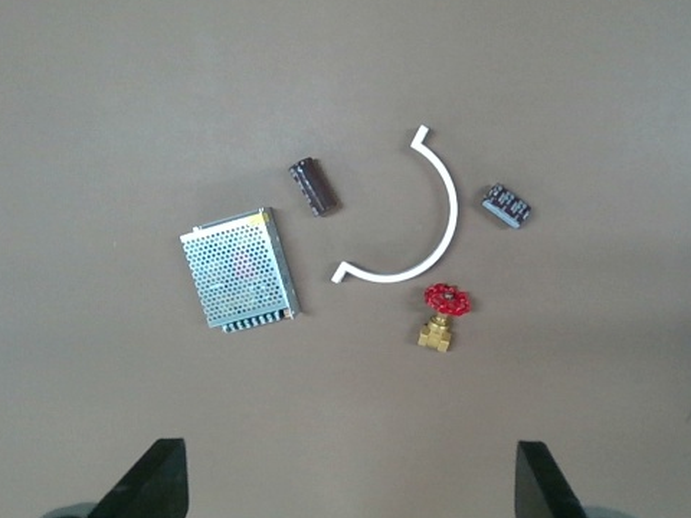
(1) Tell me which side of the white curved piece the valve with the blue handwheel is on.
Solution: The valve's handwheel is red, not blue, and it sits below the white curved piece.
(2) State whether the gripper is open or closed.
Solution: Wide open
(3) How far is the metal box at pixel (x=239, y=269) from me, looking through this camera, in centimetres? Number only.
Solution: 63.3
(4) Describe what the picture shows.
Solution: A perforated metal power supply, two dark cylindrical capacitors, a white curved piece and a brass valve with a red handwheel lie on a plain grey-brown surface, with two dark gripper fingers at the bottom edge.
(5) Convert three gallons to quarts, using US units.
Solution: Three US gallons equal 12 quarts.
